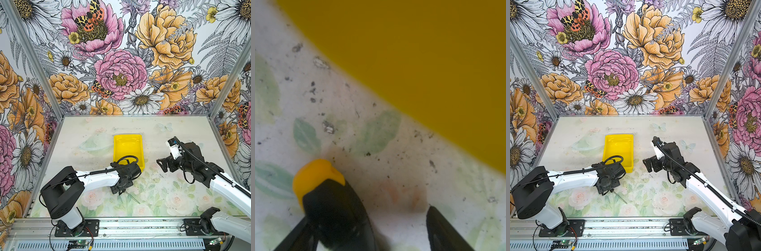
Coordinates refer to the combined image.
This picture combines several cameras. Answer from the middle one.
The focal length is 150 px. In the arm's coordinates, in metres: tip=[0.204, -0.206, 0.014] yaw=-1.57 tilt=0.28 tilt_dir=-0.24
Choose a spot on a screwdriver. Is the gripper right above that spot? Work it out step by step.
Screwdriver: pixel (336, 210)
Spot straight below the gripper: (373, 209)
Offset right in the picture ≈ -0.019 m
Offset up in the picture ≈ 0.018 m
Picture right, in the arm's axes = (cos(yaw), sin(yaw)) = (cos(-1.57), sin(-1.57)) = (0.001, -1.000)
Picture up, in the arm's axes = (-sin(yaw), cos(yaw)) = (1.000, 0.001)
Move = offset right × picture right + offset up × picture up = -0.019 × (0.001, -1.000) + 0.018 × (1.000, 0.001) = (0.018, 0.019) m
New position = tip + move = (0.204, -0.206) + (0.018, 0.019) = (0.222, -0.187) m
Length of the move = √(0.018² + 0.019²) = 0.026 m
Lined up (within 0.02 m)? 0.026 ≥ 0.02, so no
